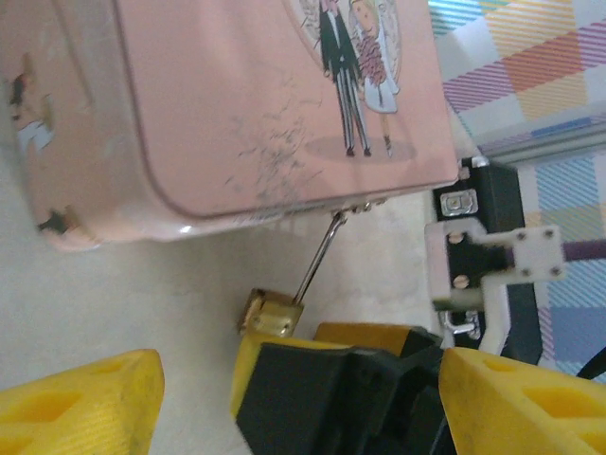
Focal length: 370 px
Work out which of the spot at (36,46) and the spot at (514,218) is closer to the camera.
spot at (36,46)
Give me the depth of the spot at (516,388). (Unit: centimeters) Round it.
7
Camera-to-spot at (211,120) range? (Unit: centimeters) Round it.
10
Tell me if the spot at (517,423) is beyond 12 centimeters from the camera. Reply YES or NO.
NO
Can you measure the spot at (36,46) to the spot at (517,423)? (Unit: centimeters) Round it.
16
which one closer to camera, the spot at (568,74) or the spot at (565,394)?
spot at (565,394)
